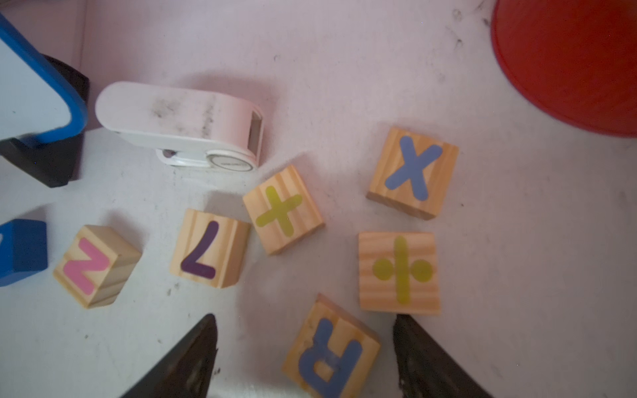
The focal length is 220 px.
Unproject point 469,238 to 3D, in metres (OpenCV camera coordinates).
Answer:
(0.073, 0.017, 0.101)

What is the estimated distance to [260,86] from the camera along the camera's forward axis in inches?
5.34

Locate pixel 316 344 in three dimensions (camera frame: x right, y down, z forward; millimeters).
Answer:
(3, 56, 92)

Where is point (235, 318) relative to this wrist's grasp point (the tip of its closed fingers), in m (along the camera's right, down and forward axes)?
(-0.037, 0.006, 0.018)

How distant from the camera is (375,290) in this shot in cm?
9.3

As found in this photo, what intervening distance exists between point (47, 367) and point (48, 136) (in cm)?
12.4

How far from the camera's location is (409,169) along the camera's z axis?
9.8 cm

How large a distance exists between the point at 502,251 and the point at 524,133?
5.3 centimetres

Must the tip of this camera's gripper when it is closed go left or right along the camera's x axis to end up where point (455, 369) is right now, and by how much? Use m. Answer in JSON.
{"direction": "right", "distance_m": 0.042}

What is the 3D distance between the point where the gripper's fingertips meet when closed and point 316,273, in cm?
2.2

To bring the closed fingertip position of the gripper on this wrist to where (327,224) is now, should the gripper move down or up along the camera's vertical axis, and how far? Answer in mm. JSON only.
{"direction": "up", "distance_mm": 39}

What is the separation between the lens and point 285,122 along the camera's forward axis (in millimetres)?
128

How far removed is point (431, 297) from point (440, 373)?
0.029 meters

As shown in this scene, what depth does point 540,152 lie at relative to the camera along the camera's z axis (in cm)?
10.2

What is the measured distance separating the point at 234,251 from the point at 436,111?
12.1cm

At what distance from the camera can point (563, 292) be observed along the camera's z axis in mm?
92

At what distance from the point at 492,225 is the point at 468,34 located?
3.75 inches

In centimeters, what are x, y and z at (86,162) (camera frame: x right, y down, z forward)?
(-14.8, -2.3, 14.9)

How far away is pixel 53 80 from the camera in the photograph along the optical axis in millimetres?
111

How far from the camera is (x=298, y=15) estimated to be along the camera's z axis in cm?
14.1

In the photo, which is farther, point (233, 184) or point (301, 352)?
point (233, 184)

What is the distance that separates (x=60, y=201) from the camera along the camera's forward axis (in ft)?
0.481

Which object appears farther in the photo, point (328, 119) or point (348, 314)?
point (328, 119)

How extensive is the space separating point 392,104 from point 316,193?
0.198 feet

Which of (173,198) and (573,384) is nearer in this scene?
(573,384)
